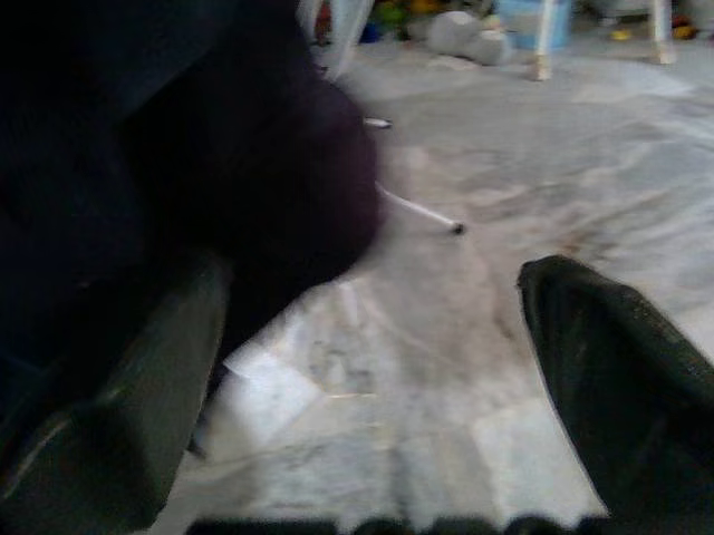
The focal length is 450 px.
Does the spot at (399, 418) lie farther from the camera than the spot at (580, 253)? nope
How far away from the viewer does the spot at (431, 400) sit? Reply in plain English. It's 834 millimetres away.
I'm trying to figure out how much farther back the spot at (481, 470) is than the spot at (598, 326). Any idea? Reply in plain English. Close to 673 millimetres.
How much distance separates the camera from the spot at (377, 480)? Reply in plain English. 753 millimetres.
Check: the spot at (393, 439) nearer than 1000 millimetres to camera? yep
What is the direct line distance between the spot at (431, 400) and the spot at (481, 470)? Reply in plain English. They're about 144 millimetres apart.
